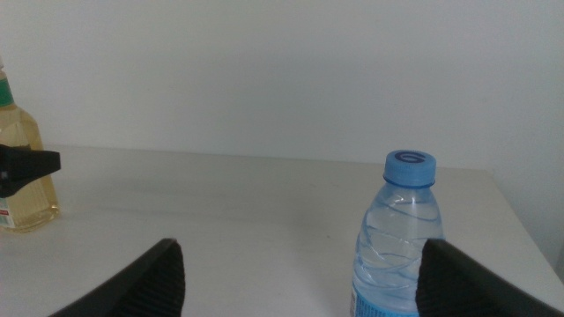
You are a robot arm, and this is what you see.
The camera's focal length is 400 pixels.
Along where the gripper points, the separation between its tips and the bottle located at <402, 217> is 12 centimeters.
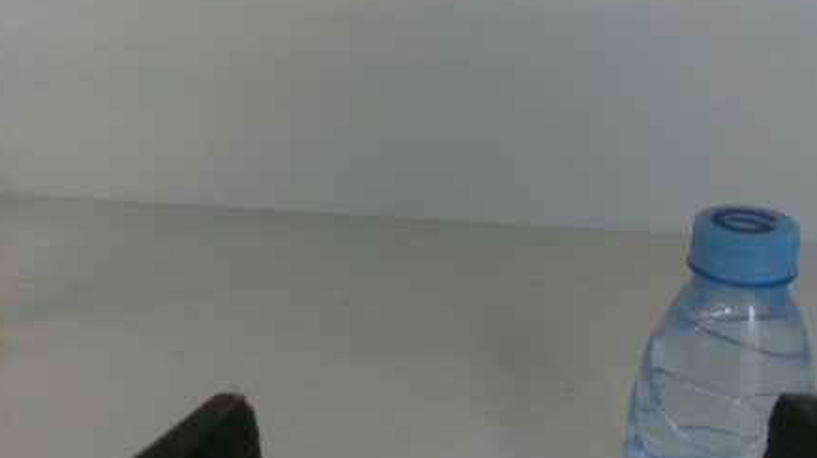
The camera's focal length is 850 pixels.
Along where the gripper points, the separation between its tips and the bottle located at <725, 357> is 12 centimeters.
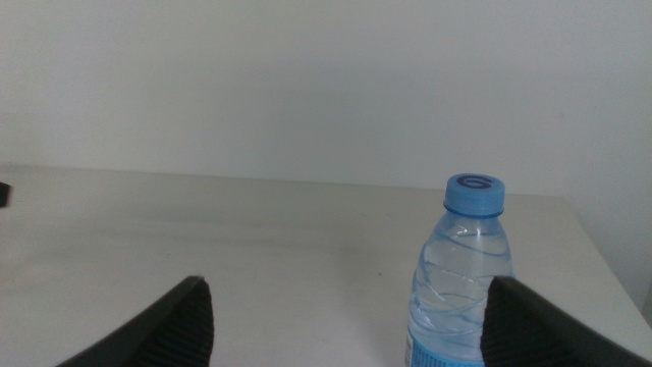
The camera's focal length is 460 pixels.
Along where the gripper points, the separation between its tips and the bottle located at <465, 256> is 12 centimeters.
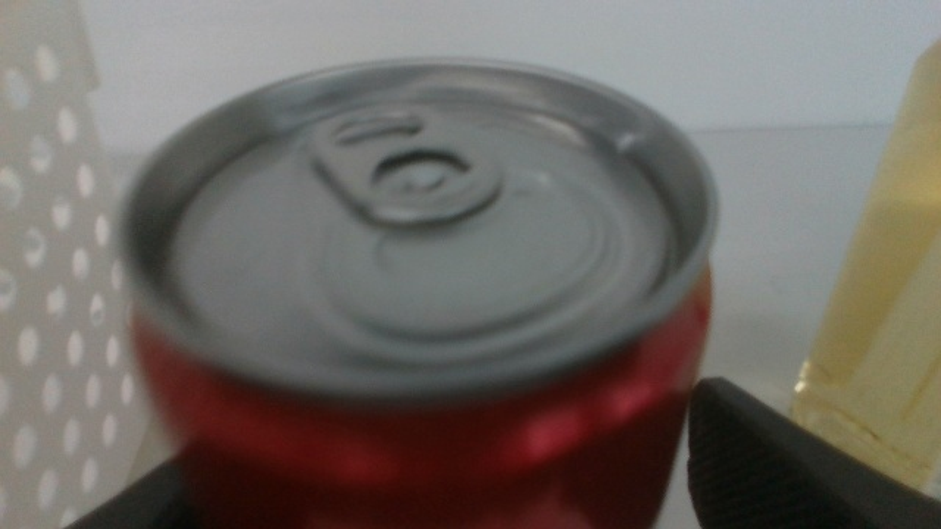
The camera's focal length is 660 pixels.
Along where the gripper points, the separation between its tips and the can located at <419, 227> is 20 centimeters.
